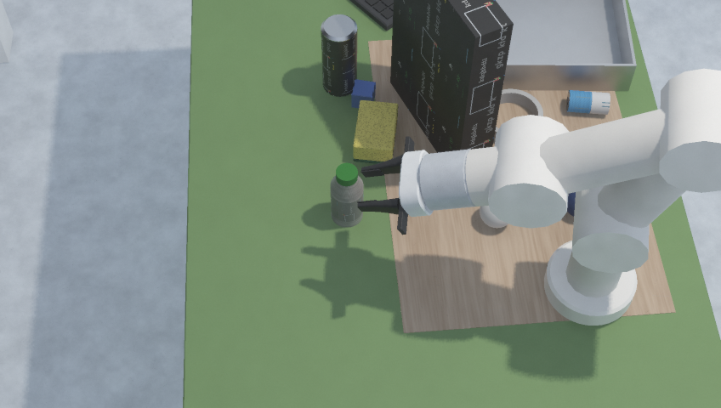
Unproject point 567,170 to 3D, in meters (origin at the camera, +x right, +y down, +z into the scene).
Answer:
(0.237, -0.038, 1.292)

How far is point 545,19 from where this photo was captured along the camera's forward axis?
182.2 centimetres

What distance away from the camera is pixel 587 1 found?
6.055 feet

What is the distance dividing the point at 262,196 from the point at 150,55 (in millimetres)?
1249

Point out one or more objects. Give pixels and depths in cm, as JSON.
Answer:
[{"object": "bottle", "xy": [346, 195], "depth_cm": 154.1}, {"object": "sponge", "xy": [375, 132], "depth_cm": 164.9}]

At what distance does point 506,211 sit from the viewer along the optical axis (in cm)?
134.0

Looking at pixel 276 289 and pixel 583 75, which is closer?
pixel 276 289

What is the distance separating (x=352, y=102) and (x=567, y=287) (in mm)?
442

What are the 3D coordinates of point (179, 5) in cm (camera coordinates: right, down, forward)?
(-45.8, -50.4, 286.4)

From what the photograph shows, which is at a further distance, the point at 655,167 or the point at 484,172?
the point at 484,172

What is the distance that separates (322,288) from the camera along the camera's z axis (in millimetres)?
1547

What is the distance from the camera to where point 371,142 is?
1.64m

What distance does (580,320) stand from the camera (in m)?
1.50

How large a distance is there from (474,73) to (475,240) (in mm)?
261

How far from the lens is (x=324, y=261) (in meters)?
1.57

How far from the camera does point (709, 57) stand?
277.7cm

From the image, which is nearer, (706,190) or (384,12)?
(706,190)

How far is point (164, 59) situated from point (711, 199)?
52.47 inches
